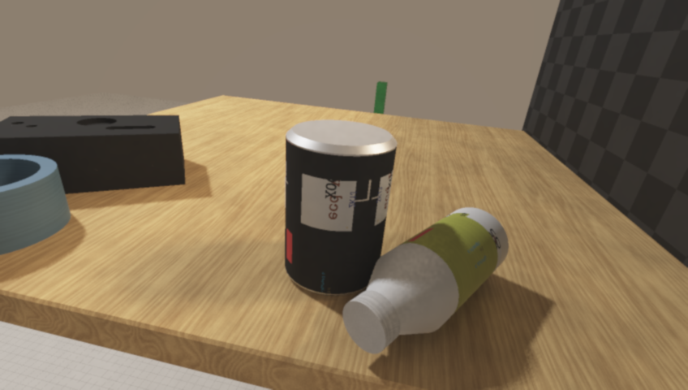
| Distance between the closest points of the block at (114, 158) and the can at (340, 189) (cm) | 18.4 cm |
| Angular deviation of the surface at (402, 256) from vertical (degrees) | 61° |
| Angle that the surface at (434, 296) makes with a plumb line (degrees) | 30° |
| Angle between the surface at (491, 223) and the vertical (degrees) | 62° |
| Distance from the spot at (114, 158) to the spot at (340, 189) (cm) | 28.1 cm |
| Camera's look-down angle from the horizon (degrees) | 24° |
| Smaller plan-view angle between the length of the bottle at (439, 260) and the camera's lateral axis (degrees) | 47° |
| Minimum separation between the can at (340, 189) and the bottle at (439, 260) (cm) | 0.9 cm |
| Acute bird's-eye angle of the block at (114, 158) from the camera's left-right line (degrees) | 23° |
